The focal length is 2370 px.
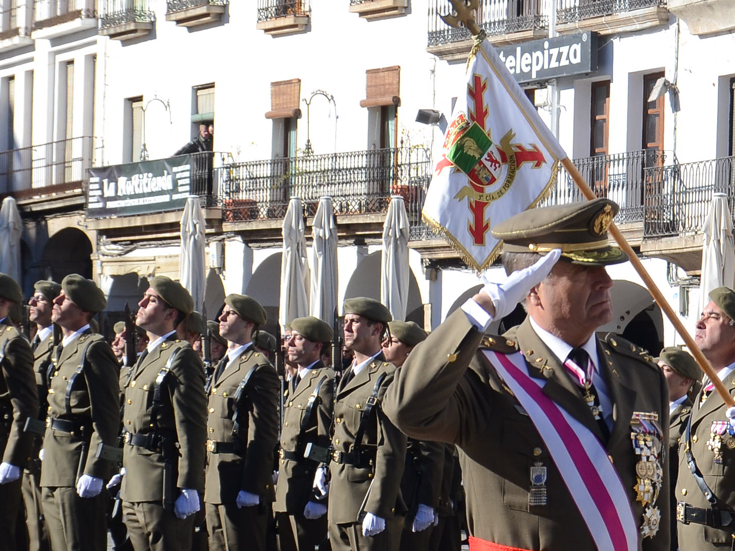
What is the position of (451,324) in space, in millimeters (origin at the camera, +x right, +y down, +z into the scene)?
(195, 115, 5520)

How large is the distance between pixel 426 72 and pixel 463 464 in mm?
31643

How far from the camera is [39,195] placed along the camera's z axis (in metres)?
46.7

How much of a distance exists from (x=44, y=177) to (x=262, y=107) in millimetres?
7640

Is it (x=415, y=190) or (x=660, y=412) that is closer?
(x=660, y=412)

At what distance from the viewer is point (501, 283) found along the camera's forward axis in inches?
219

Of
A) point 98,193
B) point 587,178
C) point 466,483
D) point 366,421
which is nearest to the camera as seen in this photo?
point 466,483

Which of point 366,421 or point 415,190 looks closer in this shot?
point 366,421

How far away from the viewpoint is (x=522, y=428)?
5770 mm

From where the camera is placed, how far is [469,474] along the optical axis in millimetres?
5936

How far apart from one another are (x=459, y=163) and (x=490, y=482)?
7.90 ft

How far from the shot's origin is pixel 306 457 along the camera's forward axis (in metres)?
14.5

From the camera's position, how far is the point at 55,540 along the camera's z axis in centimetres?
1322

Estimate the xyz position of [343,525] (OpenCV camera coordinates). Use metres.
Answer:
(-0.13, 1.39, 13.15)

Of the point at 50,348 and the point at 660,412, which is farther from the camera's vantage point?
the point at 50,348

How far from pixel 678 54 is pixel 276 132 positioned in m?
9.49

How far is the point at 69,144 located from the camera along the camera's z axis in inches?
1829

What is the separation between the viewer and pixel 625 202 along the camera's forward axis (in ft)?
113

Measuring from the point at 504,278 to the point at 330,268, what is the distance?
89.5 feet

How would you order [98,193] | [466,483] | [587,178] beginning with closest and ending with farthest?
1. [466,483]
2. [587,178]
3. [98,193]

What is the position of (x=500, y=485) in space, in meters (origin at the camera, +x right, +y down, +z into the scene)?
(0.33, 0.52, 5.81)

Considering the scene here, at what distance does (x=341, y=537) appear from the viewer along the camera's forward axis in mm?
13159

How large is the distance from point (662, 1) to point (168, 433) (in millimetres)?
22109
